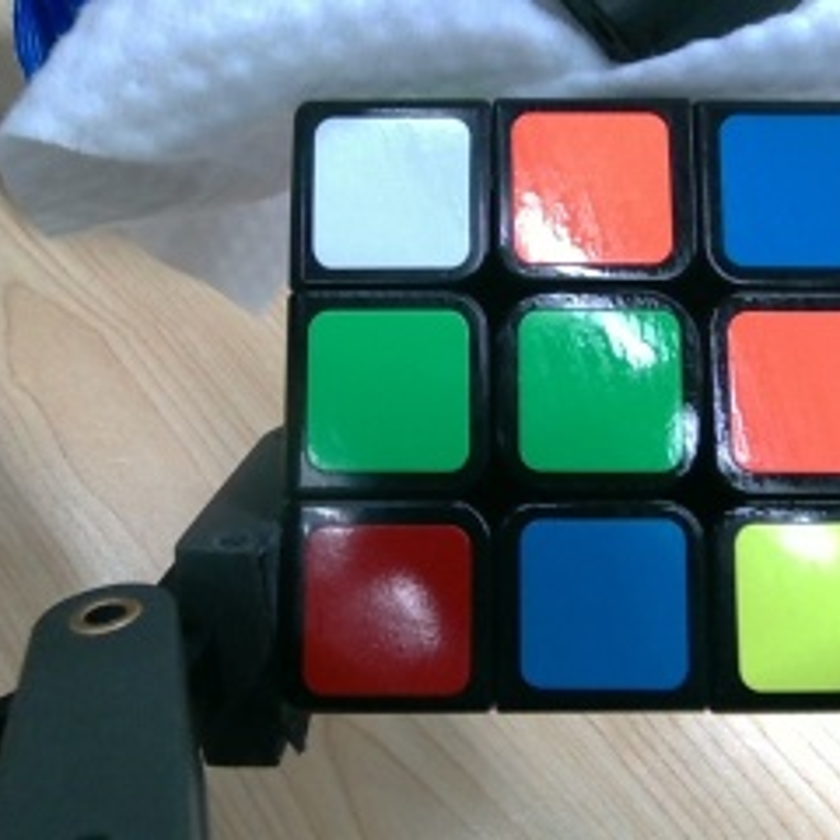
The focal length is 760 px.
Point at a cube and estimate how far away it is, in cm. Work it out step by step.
Pixel: (600, 393)
Edge pixels: (516, 390), (684, 390)
Size in the image = 684 - 516 = 168 px
Actual size ≈ 1.6 cm
Depth = focal length × actual size / size in the image = 760 × 1.6 / 168 = 7.2 cm
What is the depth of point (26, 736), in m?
0.05
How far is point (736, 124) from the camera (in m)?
0.07
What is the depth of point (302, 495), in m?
0.07
